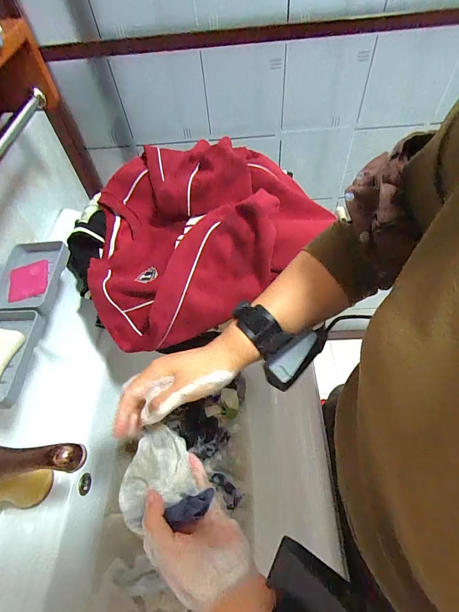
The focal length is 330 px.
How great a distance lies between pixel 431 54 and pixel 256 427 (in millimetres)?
765

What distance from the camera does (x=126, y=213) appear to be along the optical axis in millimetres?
605

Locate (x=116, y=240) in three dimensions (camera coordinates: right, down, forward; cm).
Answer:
(-20.5, -11.9, 59.2)

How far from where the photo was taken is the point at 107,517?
516 mm

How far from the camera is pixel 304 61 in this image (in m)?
0.633

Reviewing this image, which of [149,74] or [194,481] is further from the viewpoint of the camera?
[149,74]

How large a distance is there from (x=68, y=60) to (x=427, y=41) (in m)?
0.656

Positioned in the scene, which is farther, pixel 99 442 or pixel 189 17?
pixel 189 17

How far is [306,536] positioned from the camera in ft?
1.608

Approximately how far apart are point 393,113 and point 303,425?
670 millimetres

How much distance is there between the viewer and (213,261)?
0.489 m

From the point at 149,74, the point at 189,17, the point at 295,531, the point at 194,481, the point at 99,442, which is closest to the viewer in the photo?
the point at 194,481

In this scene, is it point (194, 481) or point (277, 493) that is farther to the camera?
point (277, 493)

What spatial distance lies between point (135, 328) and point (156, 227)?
0.189 meters

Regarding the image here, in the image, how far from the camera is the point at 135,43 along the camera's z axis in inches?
23.00

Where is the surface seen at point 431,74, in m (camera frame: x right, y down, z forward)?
(0.396, -0.454, 0.638)

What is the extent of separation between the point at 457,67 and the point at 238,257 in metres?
0.597

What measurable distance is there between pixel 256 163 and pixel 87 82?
38.2 centimetres

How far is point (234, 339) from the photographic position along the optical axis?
0.347 m

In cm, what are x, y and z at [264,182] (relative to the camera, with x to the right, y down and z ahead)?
(6.4, -22.2, 58.5)

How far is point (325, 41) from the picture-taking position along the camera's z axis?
581 millimetres

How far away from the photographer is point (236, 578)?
0.868 ft

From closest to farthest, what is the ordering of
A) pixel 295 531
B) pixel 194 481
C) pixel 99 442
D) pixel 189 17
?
1. pixel 194 481
2. pixel 295 531
3. pixel 99 442
4. pixel 189 17
